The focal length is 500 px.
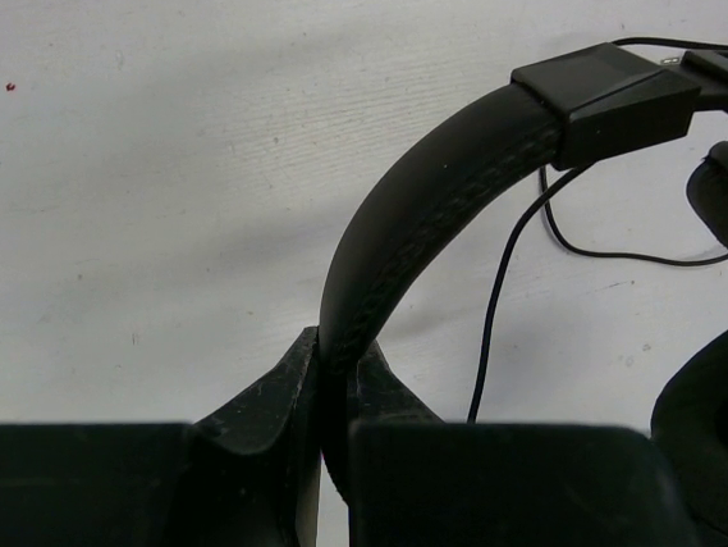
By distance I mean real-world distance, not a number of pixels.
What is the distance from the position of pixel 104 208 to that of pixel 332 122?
134mm

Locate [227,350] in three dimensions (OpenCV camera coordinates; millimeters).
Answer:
(-81, 45, 295)

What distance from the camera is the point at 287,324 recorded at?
0.982ft

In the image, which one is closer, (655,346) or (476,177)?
(476,177)

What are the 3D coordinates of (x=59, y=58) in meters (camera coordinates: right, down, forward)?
(-0.158, -0.111, 0.259)

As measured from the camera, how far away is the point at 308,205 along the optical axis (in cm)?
29.1

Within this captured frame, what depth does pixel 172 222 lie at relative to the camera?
0.918ft

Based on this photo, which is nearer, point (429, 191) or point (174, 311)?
point (429, 191)

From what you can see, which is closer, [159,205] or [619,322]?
[159,205]

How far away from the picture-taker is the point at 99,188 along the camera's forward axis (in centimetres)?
27.1

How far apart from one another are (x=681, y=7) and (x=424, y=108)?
0.174 meters

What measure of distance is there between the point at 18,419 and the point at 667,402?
0.324 metres

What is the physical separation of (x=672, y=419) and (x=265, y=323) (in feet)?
0.686

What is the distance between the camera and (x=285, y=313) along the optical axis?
0.298 m

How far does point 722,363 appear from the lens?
0.523 ft

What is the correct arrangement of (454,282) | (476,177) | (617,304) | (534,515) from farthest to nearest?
(617,304) → (454,282) → (476,177) → (534,515)

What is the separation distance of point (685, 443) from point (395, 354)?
6.89 inches

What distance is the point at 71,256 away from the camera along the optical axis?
274 millimetres

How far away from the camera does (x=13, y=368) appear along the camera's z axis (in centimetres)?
27.7

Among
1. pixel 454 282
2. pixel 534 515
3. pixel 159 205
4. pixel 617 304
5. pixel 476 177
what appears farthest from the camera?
pixel 617 304

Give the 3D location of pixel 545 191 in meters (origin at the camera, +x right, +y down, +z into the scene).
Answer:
(0.112, -0.051, 0.312)

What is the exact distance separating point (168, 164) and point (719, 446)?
27.3 cm

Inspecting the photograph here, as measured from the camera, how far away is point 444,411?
32.5 cm
